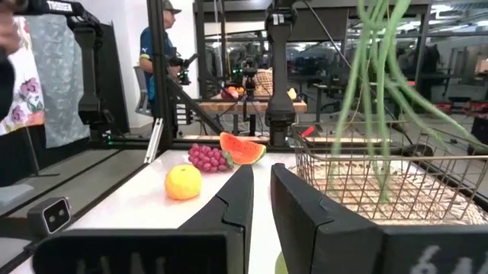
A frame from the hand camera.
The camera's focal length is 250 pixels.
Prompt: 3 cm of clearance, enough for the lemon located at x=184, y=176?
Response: no

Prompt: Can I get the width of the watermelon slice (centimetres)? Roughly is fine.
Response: 6 cm

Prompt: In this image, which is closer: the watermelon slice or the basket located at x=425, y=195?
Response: the basket

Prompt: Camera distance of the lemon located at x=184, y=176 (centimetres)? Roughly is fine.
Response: 48 cm

